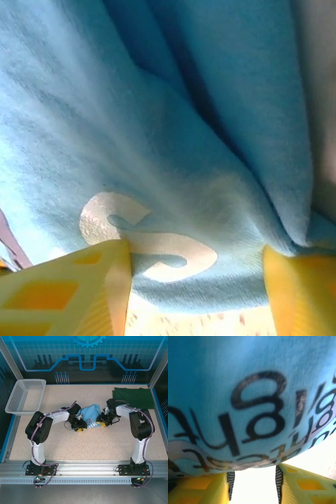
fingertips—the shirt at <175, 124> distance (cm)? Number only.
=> 3.9
